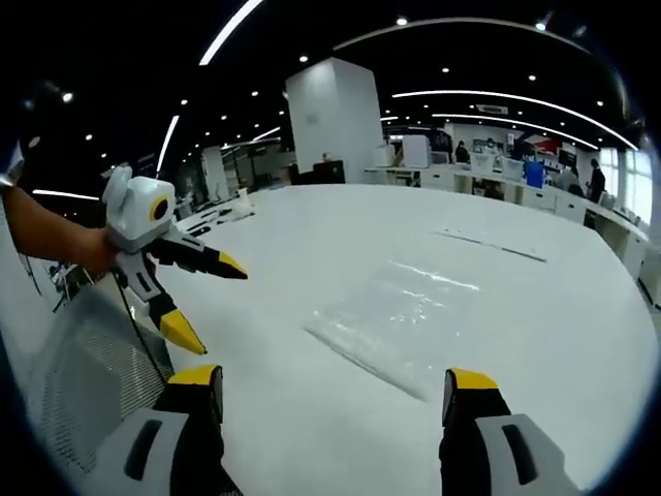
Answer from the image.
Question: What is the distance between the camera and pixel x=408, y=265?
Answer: Looking through the camera, pixel x=408, y=265 is about 37.3 centimetres away.

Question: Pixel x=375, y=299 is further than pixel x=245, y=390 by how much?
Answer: Taking pixel x=245, y=390 as the reference, pixel x=375, y=299 is farther away by 11.6 centimetres.

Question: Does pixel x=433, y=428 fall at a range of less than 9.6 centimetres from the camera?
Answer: no

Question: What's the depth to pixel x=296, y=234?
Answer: Measured from the camera, pixel x=296, y=234 is 59.0 centimetres away.

